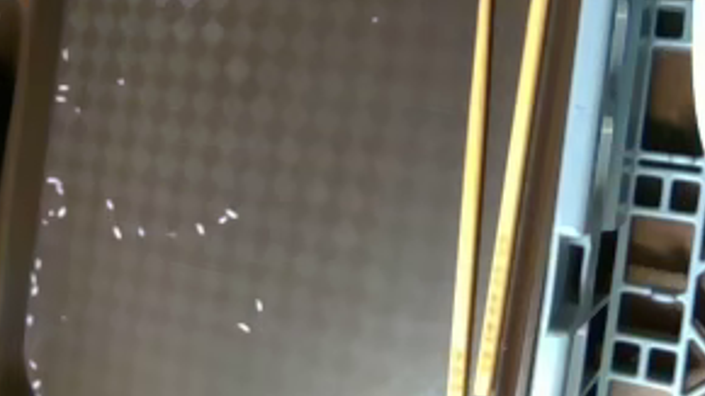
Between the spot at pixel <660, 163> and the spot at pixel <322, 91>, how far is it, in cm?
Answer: 16
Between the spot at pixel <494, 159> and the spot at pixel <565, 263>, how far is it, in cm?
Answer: 10
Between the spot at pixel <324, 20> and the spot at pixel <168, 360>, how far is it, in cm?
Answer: 19
